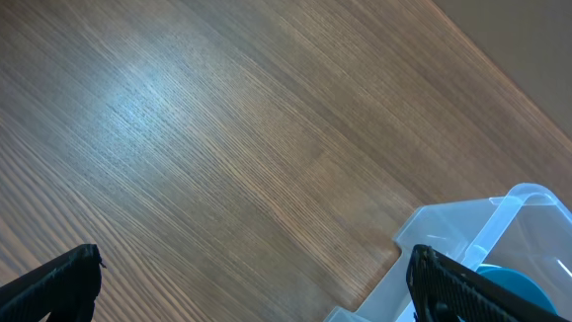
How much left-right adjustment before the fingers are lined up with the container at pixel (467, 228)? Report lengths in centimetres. 19.3 to the right
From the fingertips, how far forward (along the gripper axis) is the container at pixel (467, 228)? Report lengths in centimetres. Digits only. 15.8
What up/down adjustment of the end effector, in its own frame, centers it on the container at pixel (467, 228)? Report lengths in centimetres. 12.2 down
